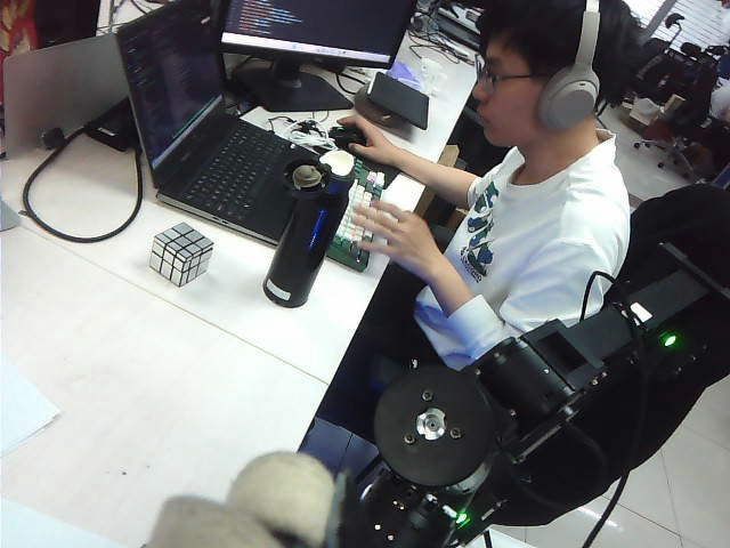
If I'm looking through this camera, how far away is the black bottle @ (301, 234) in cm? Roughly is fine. About 73cm
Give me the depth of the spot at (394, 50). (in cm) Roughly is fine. About 149cm
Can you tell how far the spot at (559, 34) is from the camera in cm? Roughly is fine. About 74cm
